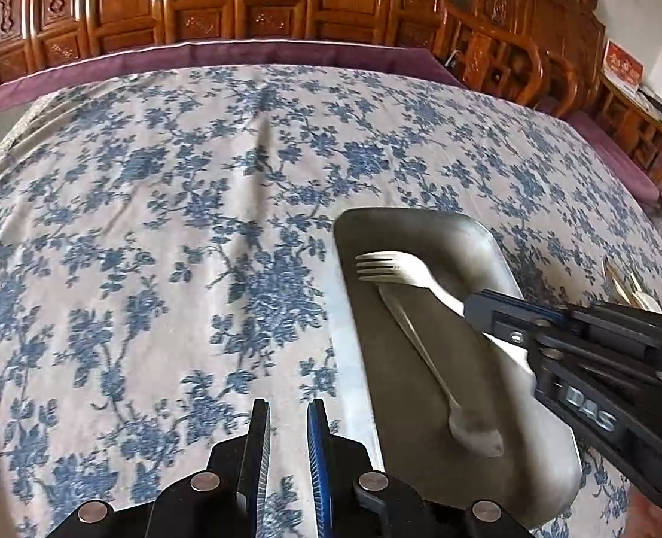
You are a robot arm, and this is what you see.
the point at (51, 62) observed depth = 83.7 centimetres
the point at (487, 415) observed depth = 21.8 centimetres
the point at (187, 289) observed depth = 24.3 centimetres
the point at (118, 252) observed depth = 25.4 centimetres
